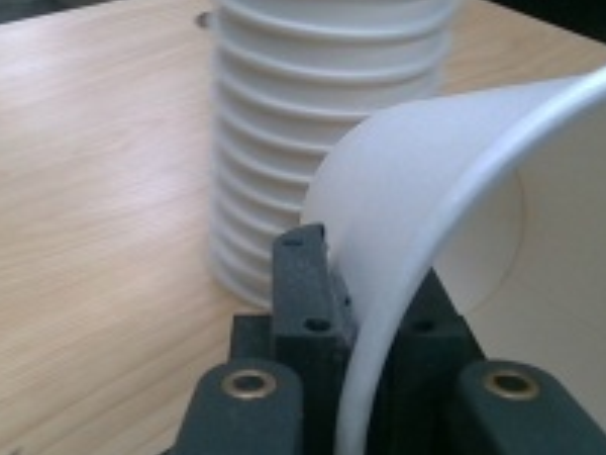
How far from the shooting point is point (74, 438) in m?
0.225

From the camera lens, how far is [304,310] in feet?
0.276

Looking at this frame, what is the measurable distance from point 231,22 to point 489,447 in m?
0.185

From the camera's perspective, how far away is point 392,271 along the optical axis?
0.258ft

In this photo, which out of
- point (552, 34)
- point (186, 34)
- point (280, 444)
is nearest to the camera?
point (280, 444)

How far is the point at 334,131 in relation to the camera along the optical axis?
0.754 ft

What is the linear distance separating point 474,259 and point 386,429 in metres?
0.124

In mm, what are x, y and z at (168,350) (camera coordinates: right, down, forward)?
(-54, 49, 261)

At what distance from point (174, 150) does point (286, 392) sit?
32.1 cm

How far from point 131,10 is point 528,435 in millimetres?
536

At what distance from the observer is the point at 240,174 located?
0.255 m

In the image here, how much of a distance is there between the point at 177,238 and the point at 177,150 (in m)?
0.080

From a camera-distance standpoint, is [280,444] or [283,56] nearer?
[280,444]

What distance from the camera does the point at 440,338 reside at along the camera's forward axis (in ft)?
0.259

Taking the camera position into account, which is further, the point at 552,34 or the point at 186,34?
the point at 552,34

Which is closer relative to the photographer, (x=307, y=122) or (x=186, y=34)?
(x=307, y=122)

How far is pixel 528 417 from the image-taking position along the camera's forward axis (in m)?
0.068

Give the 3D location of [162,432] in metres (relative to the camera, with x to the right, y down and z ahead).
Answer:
(-0.050, 0.073, 0.231)

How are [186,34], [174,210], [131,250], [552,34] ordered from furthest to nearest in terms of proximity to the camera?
[552,34]
[186,34]
[174,210]
[131,250]

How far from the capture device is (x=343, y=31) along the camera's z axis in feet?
0.680

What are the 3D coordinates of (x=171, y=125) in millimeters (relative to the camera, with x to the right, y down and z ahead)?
(-80, -61, 398)

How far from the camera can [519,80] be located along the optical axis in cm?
50.1

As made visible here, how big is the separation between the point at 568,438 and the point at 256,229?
7.98 inches
